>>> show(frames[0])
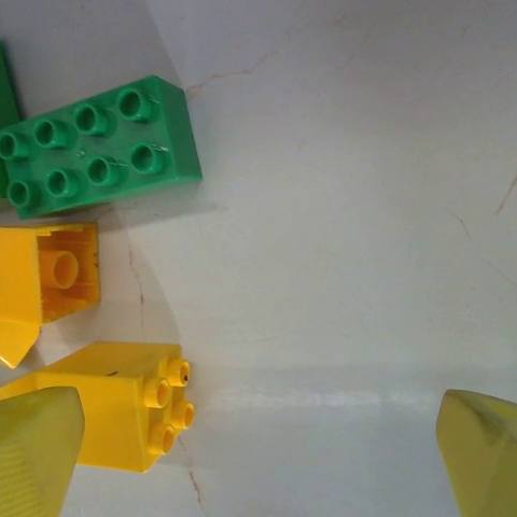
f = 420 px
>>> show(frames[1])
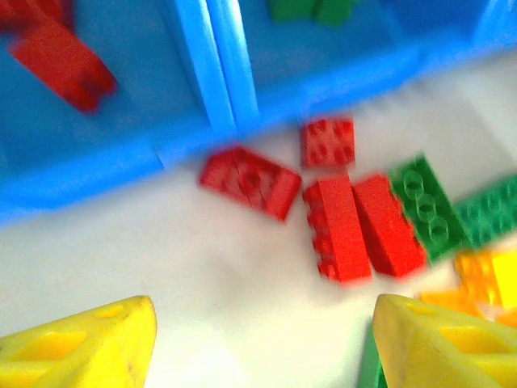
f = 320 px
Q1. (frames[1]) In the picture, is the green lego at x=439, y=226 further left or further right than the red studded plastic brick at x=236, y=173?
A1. Right.

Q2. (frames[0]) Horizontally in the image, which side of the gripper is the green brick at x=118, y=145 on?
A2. Left.

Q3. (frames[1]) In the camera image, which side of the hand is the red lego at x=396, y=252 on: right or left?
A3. Right.

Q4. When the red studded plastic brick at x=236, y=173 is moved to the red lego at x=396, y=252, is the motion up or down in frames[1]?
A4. Down.

